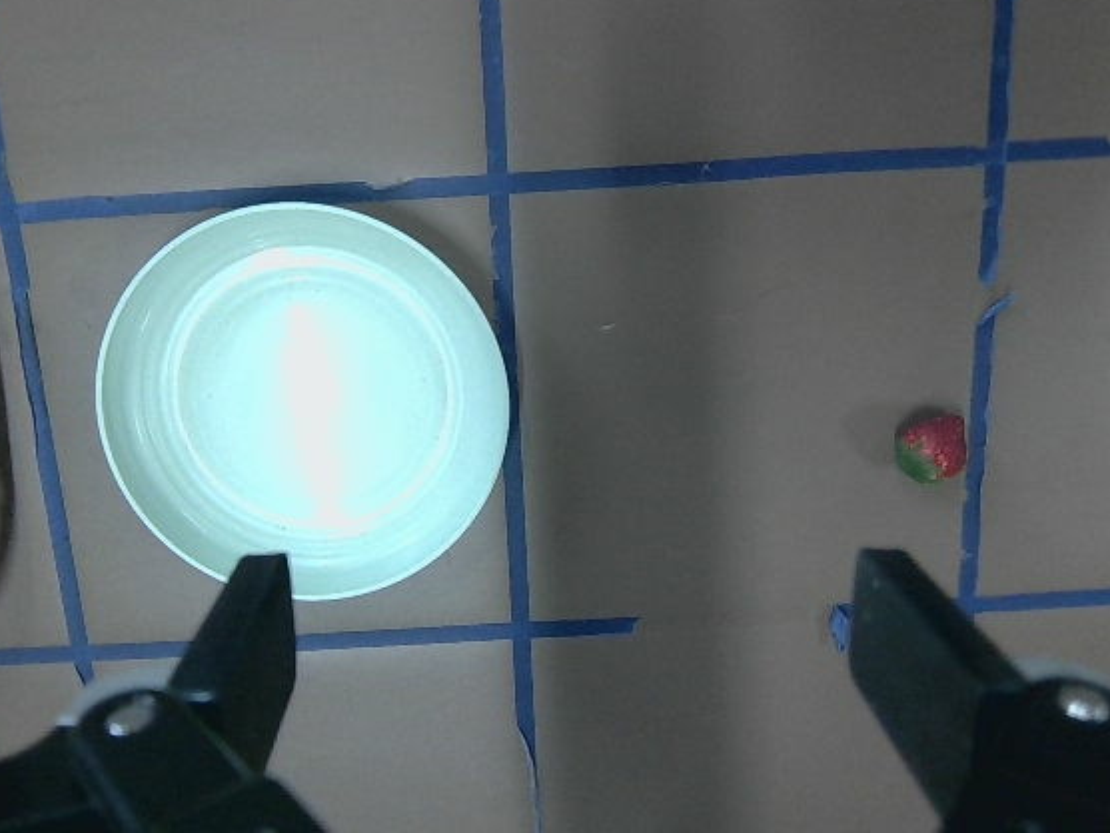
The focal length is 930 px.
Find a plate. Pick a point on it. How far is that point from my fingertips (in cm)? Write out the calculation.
Where the fingertips would meet: at (570, 577), depth ≈ 15.9 cm
Plate: at (302, 394), depth ≈ 46.6 cm
Forward = object depth − fingertip depth = 46.6 − 15.9 = 30.7 cm
Right of the fingertips ≈ -11.2 cm
Down from the fingertips ≈ -1.7 cm
Distance = √(forward² + right² + down²) = √(30.7² + (-11.2)² + (-1.7)²) = 32.7 cm
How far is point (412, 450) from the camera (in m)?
0.471
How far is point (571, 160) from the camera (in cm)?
44.8
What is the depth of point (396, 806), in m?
0.526
